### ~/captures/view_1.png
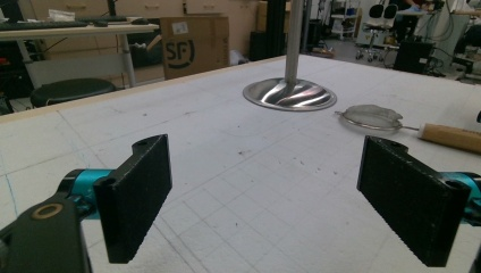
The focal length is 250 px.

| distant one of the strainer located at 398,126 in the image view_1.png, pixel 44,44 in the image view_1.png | pixel 44,44 in the image view_1.png |
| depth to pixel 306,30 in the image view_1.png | 339.1 cm |
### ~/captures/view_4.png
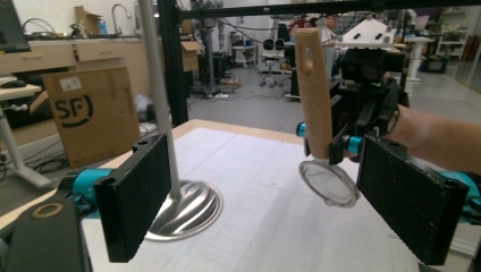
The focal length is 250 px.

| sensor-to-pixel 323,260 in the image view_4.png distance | 30.1 cm |
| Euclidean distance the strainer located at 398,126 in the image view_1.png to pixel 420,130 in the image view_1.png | 2.3 cm |
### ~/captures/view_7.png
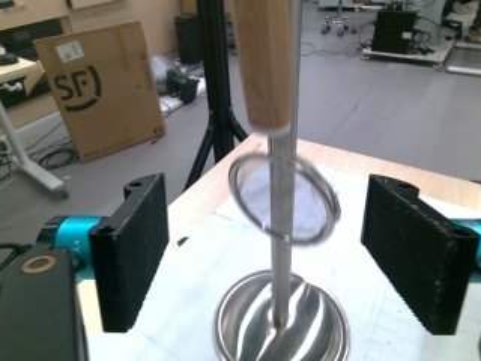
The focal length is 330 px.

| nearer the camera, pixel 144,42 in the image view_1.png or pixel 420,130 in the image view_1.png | pixel 420,130 in the image view_1.png |
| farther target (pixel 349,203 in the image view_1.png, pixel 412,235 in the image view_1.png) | pixel 349,203 in the image view_1.png |
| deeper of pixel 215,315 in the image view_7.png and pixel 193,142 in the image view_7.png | pixel 193,142 in the image view_7.png |
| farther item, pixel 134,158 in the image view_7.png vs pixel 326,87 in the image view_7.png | pixel 326,87 in the image view_7.png |
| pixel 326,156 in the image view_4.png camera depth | 22.4 cm |
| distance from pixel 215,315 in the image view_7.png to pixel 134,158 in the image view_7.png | 161.2 cm |
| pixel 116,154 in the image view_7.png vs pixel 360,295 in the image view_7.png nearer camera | pixel 360,295 in the image view_7.png |
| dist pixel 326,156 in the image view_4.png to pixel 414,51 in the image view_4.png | 541.4 cm |
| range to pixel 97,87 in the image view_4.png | 171.1 cm |
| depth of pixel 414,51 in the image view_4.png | 441.1 cm |
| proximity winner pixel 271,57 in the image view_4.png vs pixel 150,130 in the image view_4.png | pixel 150,130 in the image view_4.png |
